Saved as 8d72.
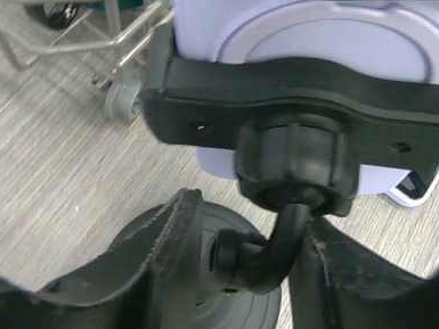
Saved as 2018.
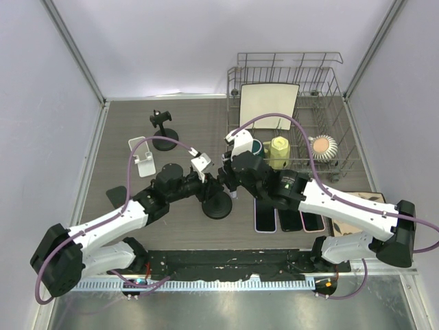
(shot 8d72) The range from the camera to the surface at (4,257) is 27 cm.
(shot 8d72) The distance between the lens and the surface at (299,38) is 9 cm.
